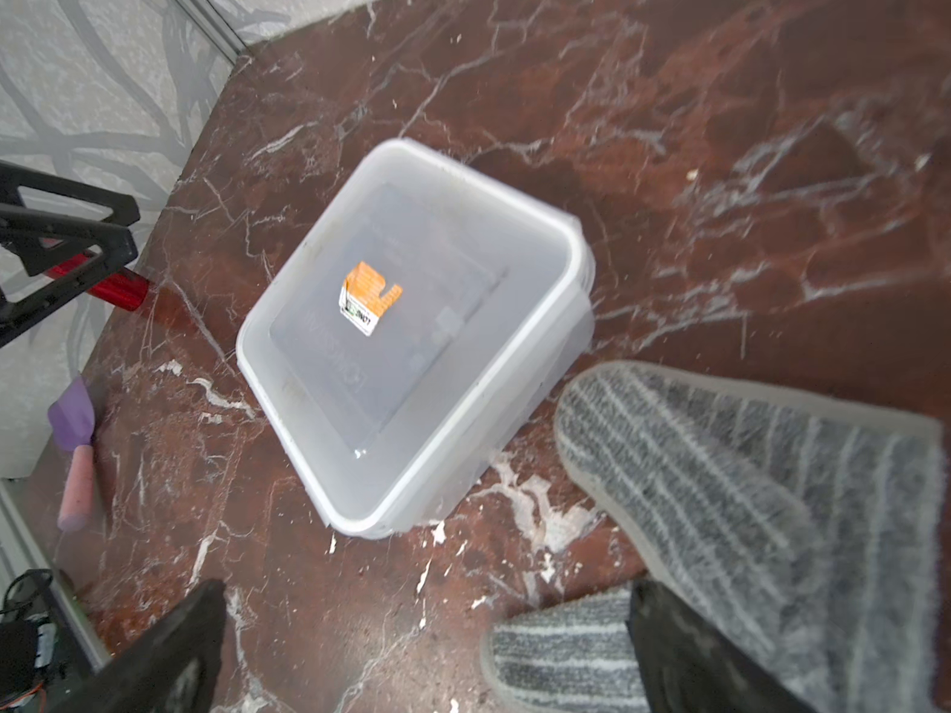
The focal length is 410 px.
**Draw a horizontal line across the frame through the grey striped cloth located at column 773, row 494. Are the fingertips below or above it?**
The fingertips appear below the grey striped cloth located at column 773, row 494 in the frame.

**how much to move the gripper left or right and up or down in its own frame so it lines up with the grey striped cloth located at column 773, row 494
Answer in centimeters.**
You'd move 13.3 cm to the right and 2.5 cm down.

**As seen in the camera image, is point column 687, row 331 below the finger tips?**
No.

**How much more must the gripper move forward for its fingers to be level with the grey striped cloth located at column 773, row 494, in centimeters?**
The grey striped cloth located at column 773, row 494: 5.9 cm.

